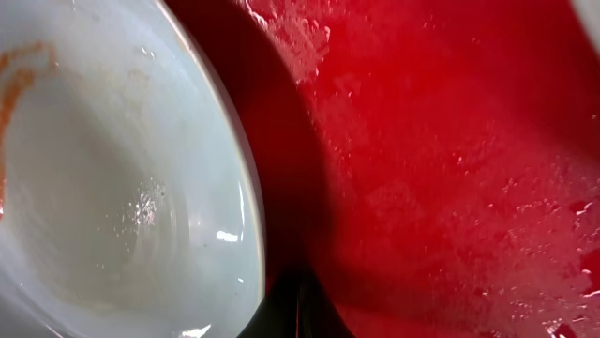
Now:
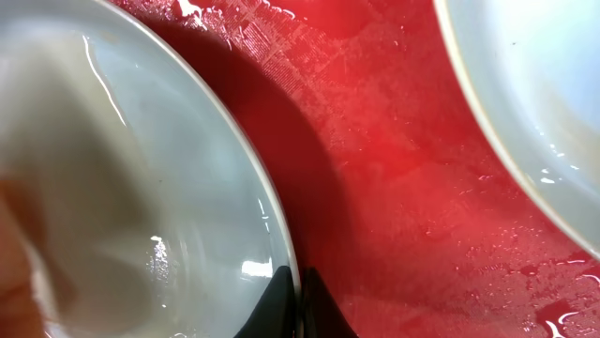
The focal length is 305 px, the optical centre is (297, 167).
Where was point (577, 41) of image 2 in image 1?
out of view
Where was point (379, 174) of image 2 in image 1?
[407, 89]
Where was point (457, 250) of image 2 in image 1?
[493, 182]
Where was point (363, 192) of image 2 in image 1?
[387, 111]
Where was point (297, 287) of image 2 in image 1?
on the gripper
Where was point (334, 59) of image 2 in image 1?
out of view
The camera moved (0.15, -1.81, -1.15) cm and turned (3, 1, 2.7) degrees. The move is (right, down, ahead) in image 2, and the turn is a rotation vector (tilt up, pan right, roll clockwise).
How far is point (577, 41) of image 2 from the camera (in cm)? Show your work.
Match in image 1: out of view, so can't triangulate
Depth ≈ 6.7 cm
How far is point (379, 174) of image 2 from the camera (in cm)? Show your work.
Match in image 1: (407, 89)
Lens distortion: small
Without the rotation = (407, 89) rotated by (-3, -1, -2.7) degrees = (396, 101)
Disparity in y = 101 − 174 = -73 px
Pixels from centre = 101 − 167 = -66 px
Depth = (focal length × move down − pixels from centre × move ahead) / disparity = (305 × (-1.81) − (-66) × (-1.15)) / (-73) = (-552.05 − 75.9) / (-73) = -627.95 / (-73) = 8.6 cm
